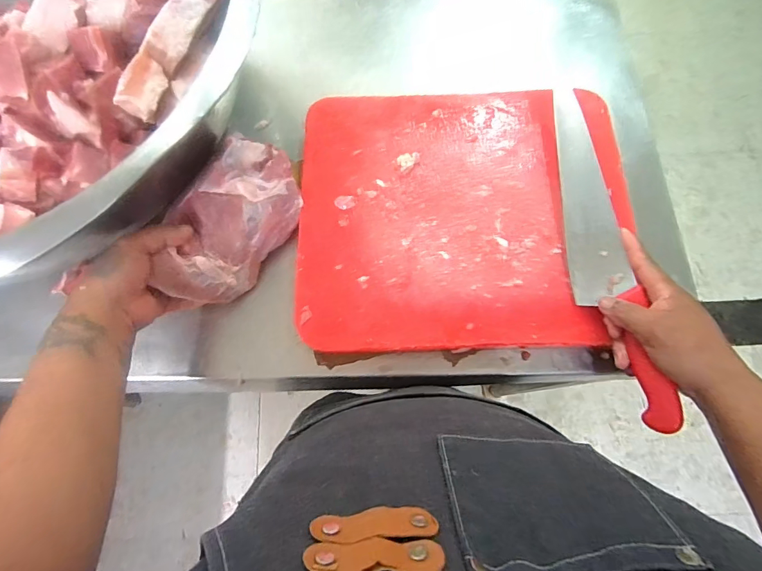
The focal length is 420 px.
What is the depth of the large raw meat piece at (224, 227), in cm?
47.2
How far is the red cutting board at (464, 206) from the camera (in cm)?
49.4
